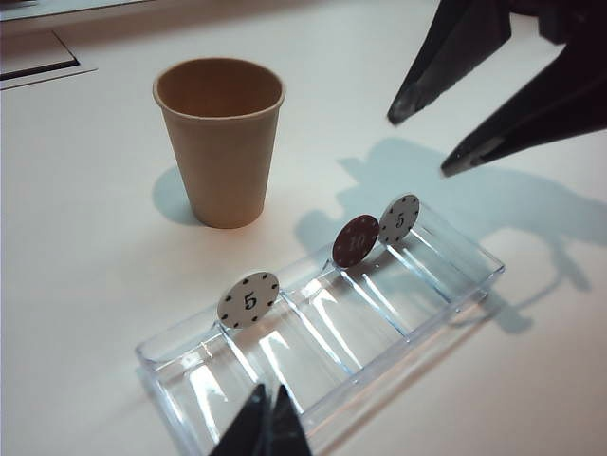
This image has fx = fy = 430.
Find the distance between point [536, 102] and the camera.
16.5 centimeters or so.
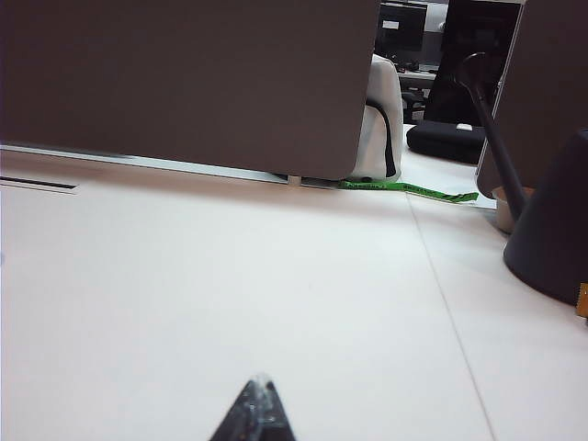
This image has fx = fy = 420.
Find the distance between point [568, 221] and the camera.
44.5 centimeters or so.
